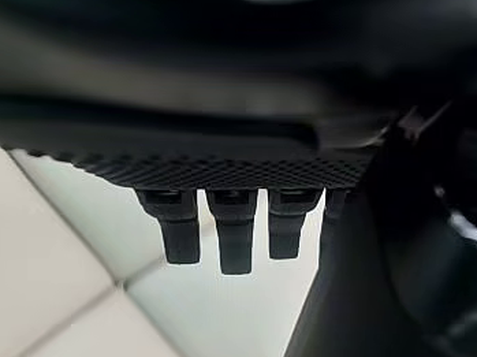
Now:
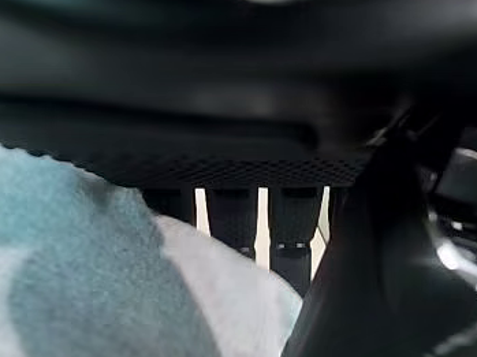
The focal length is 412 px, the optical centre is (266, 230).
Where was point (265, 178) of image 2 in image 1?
on the gripper
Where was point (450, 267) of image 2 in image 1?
moved
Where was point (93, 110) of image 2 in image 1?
on the gripper
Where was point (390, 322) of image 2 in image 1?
on the gripper
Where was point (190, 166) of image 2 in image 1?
on the gripper
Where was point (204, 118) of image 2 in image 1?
on the gripper
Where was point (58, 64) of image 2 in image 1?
on the gripper
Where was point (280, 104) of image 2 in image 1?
on the gripper
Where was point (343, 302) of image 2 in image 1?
on the gripper
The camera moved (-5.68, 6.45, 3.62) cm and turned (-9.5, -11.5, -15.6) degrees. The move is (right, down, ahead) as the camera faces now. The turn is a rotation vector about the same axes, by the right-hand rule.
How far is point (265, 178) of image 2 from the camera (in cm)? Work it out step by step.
Same point in image 1: it moves with the camera, so can't triangulate
Estimated depth ≈ 9.2 cm
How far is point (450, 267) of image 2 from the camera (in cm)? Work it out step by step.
Same point in image 1: it moved, so can't triangulate
Estimated depth ≈ 5.4 cm
